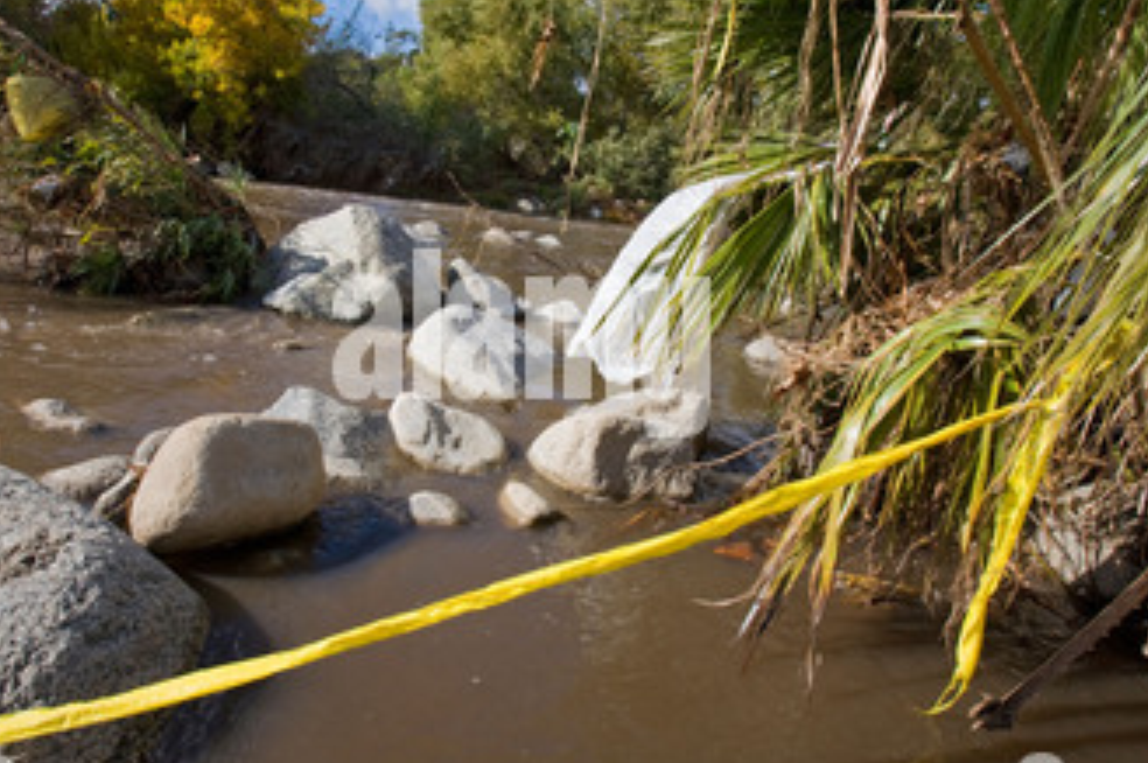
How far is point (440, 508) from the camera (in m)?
2.820
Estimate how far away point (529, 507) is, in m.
2.902
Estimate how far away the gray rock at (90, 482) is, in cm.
259.0
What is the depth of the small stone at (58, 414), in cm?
325.7
